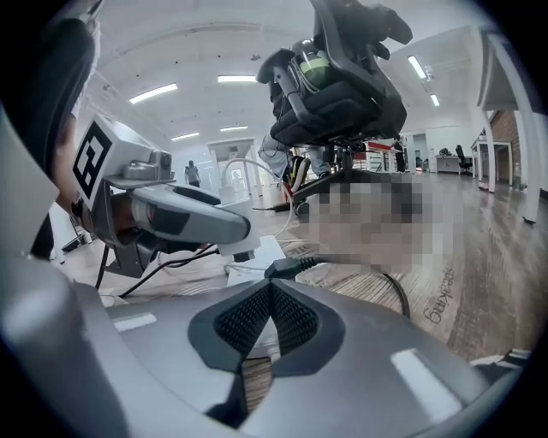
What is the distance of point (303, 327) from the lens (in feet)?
0.197

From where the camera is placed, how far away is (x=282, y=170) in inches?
33.48

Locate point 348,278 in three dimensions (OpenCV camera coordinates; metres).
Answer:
(0.108, 0.090, 0.163)

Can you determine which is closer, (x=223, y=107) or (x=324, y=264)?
(x=324, y=264)

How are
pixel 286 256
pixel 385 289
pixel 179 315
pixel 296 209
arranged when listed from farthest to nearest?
pixel 296 209
pixel 286 256
pixel 385 289
pixel 179 315

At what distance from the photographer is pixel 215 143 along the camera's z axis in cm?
131.5

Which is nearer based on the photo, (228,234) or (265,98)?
(228,234)

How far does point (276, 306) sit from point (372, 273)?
161 millimetres

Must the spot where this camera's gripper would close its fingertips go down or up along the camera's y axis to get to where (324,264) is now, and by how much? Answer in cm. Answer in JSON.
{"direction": "down", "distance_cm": 2.9}

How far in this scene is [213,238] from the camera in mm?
94

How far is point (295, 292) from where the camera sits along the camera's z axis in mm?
81

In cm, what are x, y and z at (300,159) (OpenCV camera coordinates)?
(16.0, -34.6, 73.1)

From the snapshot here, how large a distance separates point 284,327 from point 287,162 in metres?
0.846

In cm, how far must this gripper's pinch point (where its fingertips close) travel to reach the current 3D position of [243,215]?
5.8

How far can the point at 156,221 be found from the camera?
76 mm

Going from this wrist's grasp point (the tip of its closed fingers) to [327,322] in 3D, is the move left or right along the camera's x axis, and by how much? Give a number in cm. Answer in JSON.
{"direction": "right", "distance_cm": 3.1}

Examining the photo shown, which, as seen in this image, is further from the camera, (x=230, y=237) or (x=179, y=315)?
(x=230, y=237)

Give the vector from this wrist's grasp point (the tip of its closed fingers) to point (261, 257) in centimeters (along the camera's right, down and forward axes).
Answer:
(-1.3, 1.3, 10.0)

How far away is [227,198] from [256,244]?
0.053 metres

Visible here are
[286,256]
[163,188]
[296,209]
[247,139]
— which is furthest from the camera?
[247,139]

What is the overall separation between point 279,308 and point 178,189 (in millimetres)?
159

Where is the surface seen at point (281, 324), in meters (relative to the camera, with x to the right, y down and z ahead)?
(0.006, 0.081, 0.081)

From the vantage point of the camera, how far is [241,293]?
3.12 inches

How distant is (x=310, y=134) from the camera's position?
52.3 centimetres

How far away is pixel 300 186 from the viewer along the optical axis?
76.2 centimetres

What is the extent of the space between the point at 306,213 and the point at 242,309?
0.434 m

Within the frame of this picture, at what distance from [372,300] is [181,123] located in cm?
652.6
